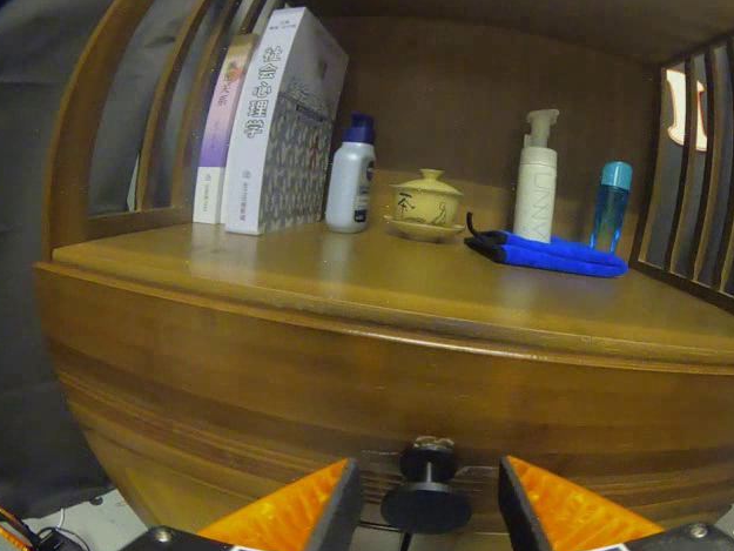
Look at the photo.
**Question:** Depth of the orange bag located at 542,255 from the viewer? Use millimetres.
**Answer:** orange bag not visible

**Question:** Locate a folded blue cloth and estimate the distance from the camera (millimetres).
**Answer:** 546,255, 313 mm

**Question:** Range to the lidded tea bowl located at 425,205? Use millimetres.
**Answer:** roughly 369 mm

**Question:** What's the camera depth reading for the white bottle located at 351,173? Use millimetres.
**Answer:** roughly 362 mm

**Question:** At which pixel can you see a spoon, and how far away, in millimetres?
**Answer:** no spoon visible

